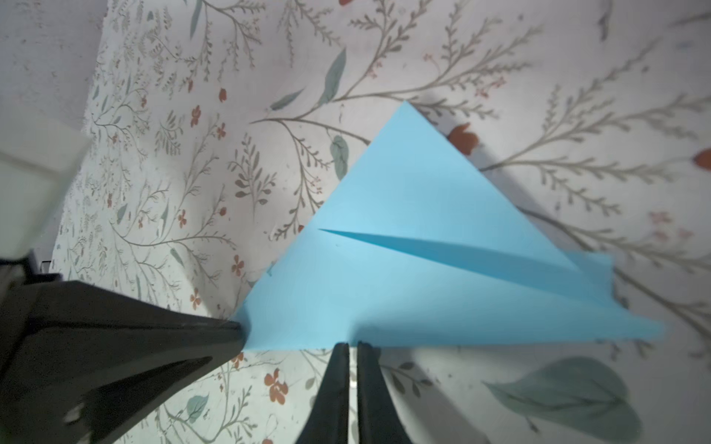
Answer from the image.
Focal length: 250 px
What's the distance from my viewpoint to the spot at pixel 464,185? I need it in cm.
8.6 cm
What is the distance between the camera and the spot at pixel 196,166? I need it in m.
0.196 m
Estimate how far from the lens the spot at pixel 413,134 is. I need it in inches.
3.8 in
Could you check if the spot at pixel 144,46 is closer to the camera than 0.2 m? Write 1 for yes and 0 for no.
0
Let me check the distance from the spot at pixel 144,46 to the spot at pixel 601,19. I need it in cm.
40.3 cm
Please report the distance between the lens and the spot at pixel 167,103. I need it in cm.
23.7 cm
